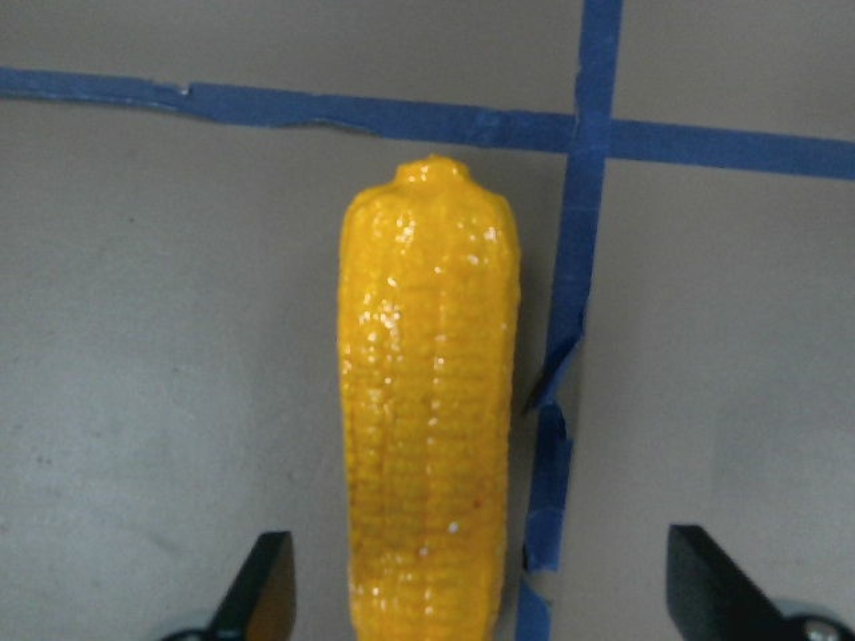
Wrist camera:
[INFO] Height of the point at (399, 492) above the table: 1.5 inches
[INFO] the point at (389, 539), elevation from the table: 1.5 inches
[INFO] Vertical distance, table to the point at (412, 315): 1.6 inches
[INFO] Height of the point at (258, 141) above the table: 0.0 inches
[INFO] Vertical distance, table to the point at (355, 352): 1.4 inches
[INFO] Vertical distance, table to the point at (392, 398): 1.5 inches
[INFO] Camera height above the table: 6.5 inches
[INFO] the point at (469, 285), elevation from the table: 1.5 inches
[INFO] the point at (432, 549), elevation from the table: 1.5 inches
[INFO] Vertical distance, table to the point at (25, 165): 0.0 inches
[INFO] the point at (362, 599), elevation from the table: 1.4 inches
